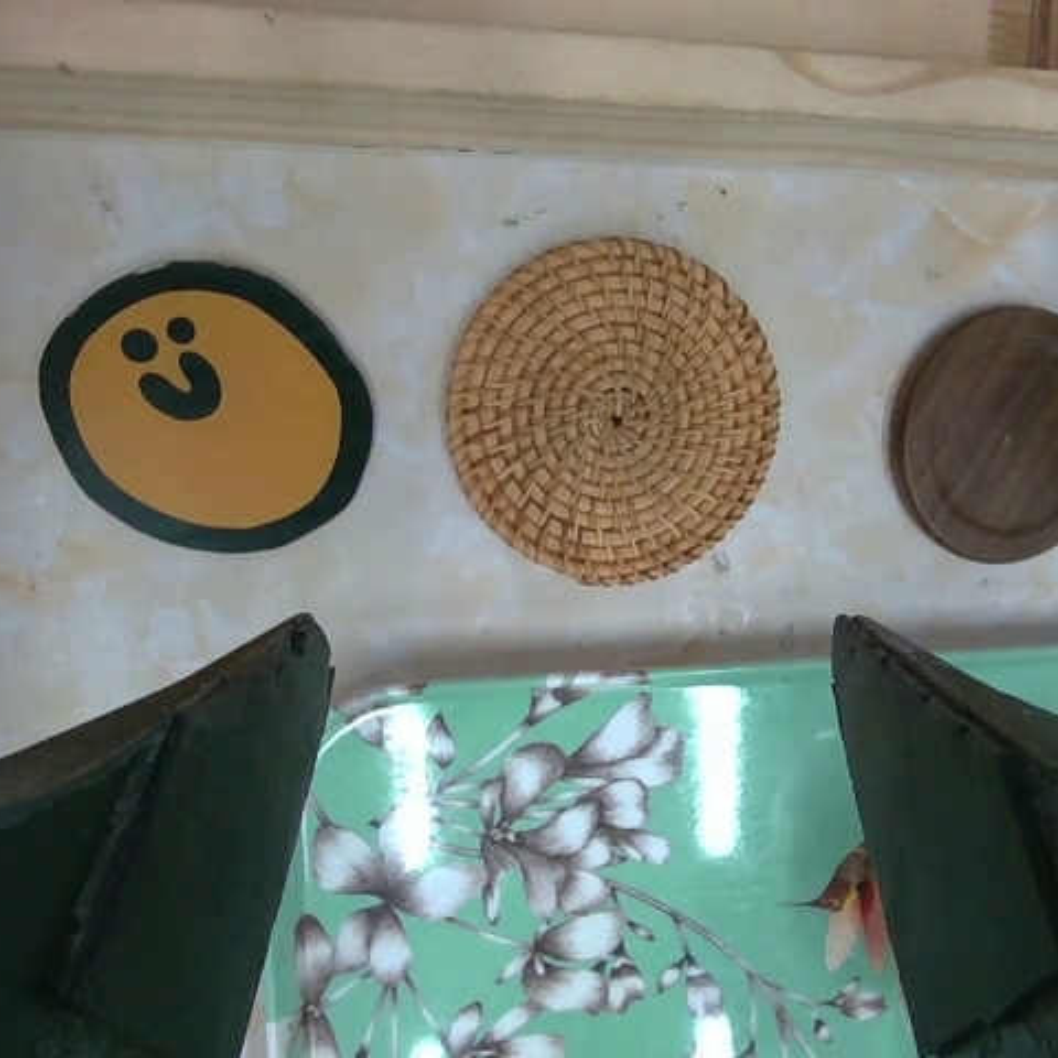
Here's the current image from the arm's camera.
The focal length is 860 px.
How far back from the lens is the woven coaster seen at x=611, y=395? Estimated at 27.0 cm.
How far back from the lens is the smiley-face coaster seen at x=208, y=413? Estimated at 24.8 cm.
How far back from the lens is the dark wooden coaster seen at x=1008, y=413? Estimated at 29.9 cm.
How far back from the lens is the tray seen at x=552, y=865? Estimated at 29.0 cm.
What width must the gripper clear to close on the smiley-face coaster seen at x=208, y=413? roughly 8.3 cm
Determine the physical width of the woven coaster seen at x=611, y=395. Probably around 10.7 cm.
